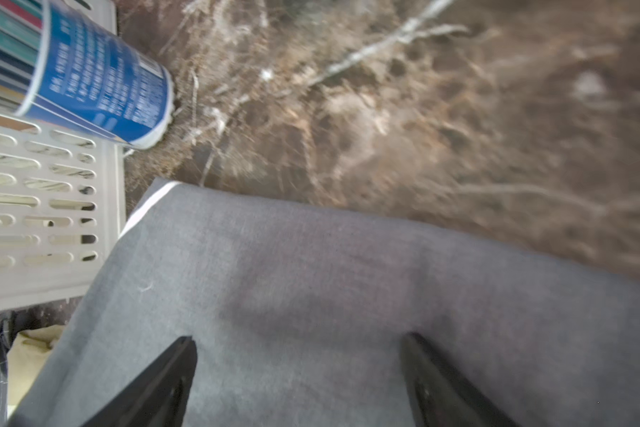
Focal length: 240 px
the basket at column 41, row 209 in-plane fingertip correction - 17.6 centimetres left, then 1.7 centimetres up
the grey cloth at column 297, row 289 separation from fingertips - 2.7 centimetres
camera-to-basket distance - 16.4 centimetres
